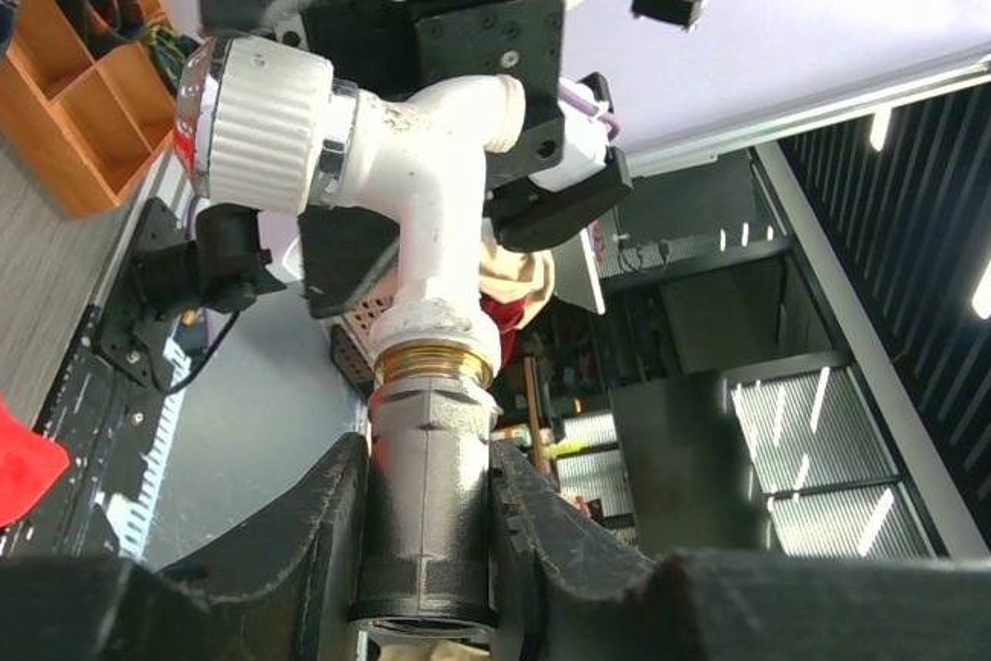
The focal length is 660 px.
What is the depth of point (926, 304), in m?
3.523
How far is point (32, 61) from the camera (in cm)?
53.8
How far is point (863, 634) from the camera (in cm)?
3.2
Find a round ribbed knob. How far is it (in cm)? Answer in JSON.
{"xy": [252, 84], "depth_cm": 13.4}
